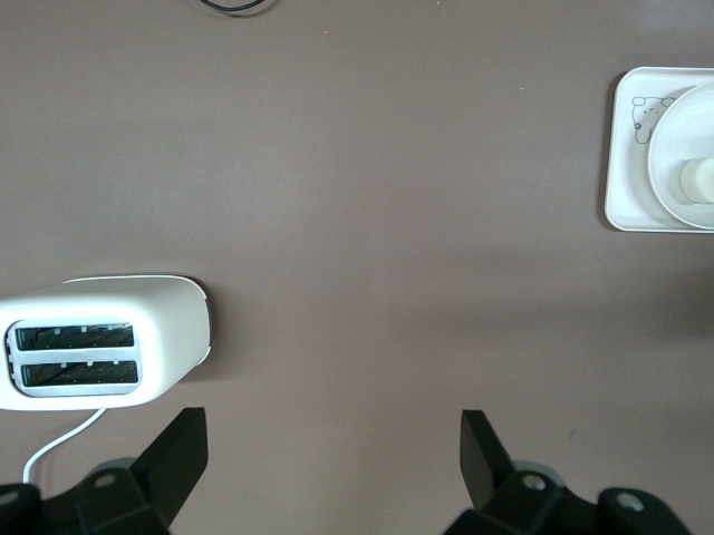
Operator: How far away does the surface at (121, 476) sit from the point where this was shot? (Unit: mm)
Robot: The distance from the camera to the surface at (121, 476) is 110 mm.
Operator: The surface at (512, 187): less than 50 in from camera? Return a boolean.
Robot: True
